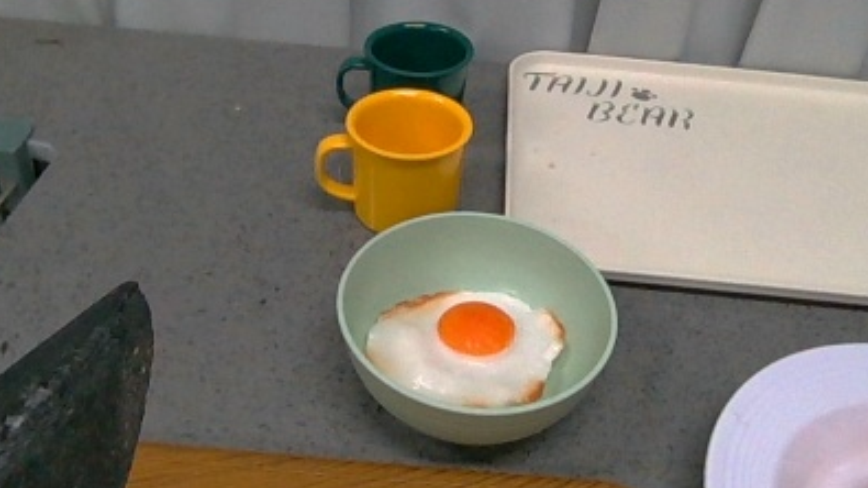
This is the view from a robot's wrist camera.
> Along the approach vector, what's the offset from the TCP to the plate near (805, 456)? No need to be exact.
20cm.
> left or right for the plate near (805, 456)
Right.
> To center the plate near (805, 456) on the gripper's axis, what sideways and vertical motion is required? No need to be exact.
17cm right, 26cm down.
